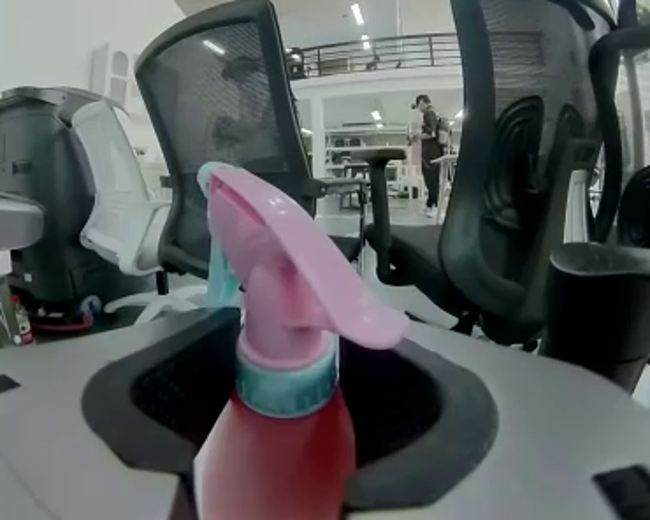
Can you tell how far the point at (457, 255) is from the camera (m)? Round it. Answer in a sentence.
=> In camera coordinates, the point at (457, 255) has a depth of 0.47 m.
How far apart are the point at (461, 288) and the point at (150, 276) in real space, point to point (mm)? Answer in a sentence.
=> In the real scene, the point at (461, 288) and the point at (150, 276) are separated by 1214 mm, point to point.
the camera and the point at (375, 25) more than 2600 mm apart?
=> Yes
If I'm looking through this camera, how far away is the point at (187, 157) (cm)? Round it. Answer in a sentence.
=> The point at (187, 157) sits 60 cm from the camera.
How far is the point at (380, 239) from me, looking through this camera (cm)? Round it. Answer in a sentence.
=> The point at (380, 239) is at a depth of 66 cm.
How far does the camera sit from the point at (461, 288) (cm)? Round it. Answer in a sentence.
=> Measured from the camera, the point at (461, 288) is 47 cm away.
